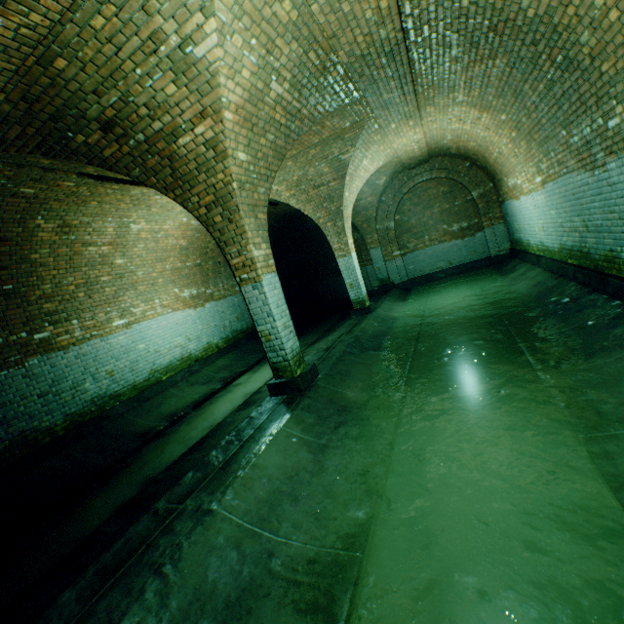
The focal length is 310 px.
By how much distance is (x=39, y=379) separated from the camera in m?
6.07

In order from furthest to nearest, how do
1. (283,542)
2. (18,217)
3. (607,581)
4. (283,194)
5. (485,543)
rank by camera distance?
(283,194), (18,217), (283,542), (485,543), (607,581)

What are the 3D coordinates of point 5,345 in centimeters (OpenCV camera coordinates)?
(-562, 62, 572)

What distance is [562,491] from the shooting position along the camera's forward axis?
2.36m

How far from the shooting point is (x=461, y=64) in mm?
5070

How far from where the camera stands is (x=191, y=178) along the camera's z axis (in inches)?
167

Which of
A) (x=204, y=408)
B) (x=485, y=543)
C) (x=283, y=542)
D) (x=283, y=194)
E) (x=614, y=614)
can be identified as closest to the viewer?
(x=614, y=614)

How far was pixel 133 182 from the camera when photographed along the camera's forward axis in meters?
5.84

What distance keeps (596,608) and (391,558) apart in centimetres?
115

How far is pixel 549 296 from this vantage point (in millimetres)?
6031

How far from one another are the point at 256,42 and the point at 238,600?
16.3ft

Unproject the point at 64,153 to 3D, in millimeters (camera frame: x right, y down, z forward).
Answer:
(-3161, -2026, 3990)

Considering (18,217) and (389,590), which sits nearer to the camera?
(389,590)

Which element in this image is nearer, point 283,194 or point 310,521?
point 310,521

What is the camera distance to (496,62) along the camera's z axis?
472 cm

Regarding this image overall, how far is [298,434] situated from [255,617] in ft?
6.13

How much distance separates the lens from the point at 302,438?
3.75 m

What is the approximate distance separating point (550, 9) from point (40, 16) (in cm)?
488

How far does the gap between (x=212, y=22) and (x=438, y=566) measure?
4.79 m

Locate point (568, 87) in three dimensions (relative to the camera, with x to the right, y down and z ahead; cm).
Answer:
(335, -293, 407)

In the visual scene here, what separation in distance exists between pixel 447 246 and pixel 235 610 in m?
13.2

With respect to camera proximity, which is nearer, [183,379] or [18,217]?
[18,217]

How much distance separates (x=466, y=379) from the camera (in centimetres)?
451
